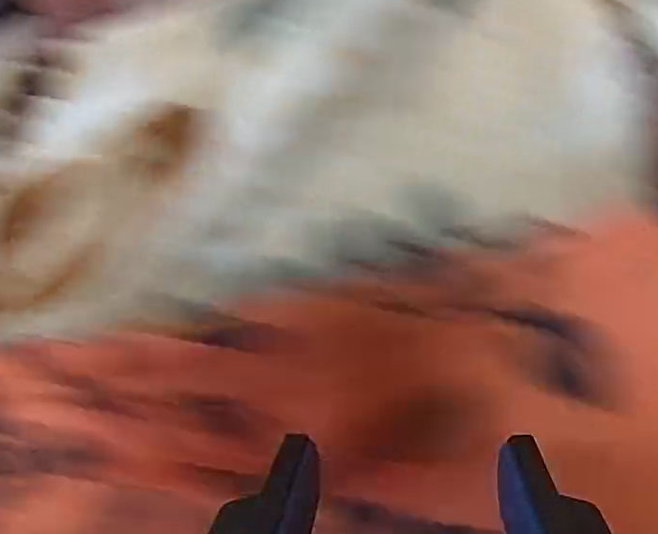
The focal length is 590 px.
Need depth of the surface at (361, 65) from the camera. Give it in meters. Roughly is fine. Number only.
0.22
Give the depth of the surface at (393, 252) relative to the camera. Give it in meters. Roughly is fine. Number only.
0.19
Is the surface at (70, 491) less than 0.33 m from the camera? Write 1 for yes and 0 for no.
1
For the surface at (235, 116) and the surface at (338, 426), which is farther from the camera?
surface at (235, 116)
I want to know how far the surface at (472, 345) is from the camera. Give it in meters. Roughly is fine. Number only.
0.15
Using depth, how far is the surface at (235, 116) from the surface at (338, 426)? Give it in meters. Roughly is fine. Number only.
0.13
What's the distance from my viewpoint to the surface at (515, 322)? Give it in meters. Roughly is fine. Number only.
0.15
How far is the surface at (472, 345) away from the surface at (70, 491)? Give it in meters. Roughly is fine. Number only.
0.13
